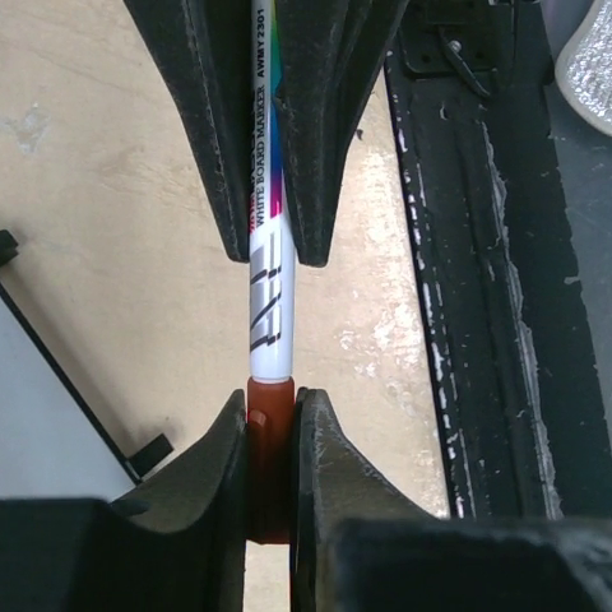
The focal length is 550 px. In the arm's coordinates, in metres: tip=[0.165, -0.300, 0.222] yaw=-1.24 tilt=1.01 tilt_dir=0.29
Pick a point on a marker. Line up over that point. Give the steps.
Marker: at (270, 388)
Going straight down, the gripper lands at: (285, 403)
Offset right in the image ≈ -0.004 m
Offset up in the image ≈ 0.003 m
Image right, in the arm's axes = (cos(yaw), sin(yaw)) = (cos(-1.24), sin(-1.24)) = (0.325, -0.946)
Image up, in the arm's axes = (-sin(yaw), cos(yaw)) = (0.946, 0.325)
Move = offset right * image right + offset up * image up = -0.004 * (0.325, -0.946) + 0.003 * (0.946, 0.325) = (0.002, 0.005) m
Goal = tip + move = (0.165, -0.300) + (0.002, 0.005) = (0.167, -0.295) m
Length of the move = sqrt(0.002^2 + 0.005^2) = 0.005 m
Already lined up (within 0.02 m)? 0.005 < 0.02, so yes
